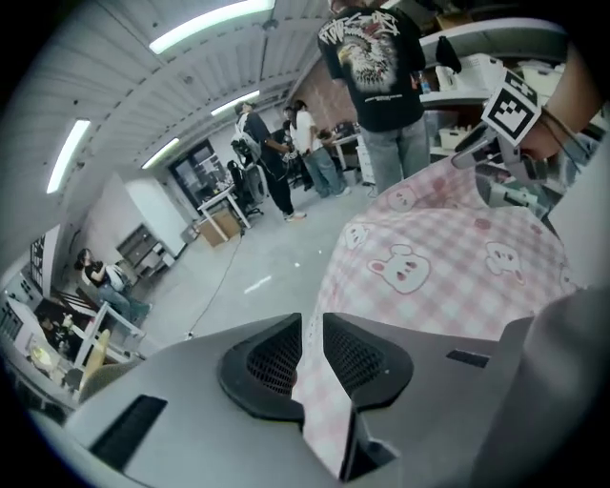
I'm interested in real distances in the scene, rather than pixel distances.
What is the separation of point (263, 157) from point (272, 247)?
1.012m

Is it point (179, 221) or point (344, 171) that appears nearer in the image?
point (344, 171)

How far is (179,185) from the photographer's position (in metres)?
3.840

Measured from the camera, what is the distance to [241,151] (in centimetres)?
133.8

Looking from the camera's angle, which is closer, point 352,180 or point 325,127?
point 352,180

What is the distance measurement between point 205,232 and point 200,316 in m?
1.581

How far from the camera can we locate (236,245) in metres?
2.048

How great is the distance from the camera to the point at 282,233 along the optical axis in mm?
1817

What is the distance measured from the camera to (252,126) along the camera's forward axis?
3.904ft

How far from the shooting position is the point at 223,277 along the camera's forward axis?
1.525m

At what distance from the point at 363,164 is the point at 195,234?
4524 mm

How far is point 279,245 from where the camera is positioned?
161.7 centimetres

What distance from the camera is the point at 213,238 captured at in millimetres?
2306

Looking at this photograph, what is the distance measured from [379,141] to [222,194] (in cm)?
214.6

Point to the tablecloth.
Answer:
(448, 272)

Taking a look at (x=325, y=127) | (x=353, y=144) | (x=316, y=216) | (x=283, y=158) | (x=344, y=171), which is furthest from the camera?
(x=325, y=127)

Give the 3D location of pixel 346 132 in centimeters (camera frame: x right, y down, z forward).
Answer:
(64.9, -189.4, 208.5)

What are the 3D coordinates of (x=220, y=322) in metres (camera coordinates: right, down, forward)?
(-0.753, 0.684, 1.032)
